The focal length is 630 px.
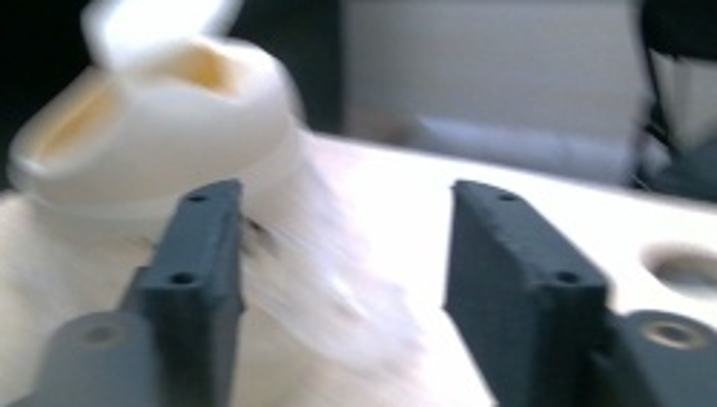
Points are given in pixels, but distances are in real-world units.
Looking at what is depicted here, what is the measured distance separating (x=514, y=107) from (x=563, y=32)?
0.22 metres

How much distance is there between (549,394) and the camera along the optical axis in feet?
0.25

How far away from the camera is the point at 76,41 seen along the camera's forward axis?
1197 mm

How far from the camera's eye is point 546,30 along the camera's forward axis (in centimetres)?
151.4

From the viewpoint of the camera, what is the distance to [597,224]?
45.7 centimetres

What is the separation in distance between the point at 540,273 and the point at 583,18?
1524 mm

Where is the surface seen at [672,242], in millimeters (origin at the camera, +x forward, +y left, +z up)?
(430, -203, -25)

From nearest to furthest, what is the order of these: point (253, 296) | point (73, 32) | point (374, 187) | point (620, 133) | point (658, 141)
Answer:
point (253, 296)
point (374, 187)
point (658, 141)
point (73, 32)
point (620, 133)

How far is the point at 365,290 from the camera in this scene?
0.40m

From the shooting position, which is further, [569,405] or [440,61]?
[440,61]

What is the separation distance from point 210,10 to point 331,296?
151 millimetres

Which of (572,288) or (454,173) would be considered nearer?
(572,288)

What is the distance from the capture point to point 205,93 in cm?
24.1

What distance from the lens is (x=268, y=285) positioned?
26.9 centimetres

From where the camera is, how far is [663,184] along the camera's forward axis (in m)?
1.03

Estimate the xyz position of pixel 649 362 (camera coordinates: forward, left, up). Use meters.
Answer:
(0.067, -0.029, -0.016)

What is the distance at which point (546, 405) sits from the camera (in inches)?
3.07

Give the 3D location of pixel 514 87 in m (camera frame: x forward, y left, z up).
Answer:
(1.620, -0.389, 0.294)

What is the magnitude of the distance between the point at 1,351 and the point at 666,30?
923 mm

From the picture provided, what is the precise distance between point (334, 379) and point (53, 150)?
0.18 metres

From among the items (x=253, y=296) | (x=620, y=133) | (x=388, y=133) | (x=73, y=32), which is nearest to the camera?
(x=253, y=296)

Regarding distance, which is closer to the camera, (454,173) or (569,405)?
(569,405)

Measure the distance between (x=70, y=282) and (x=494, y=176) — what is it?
379 millimetres
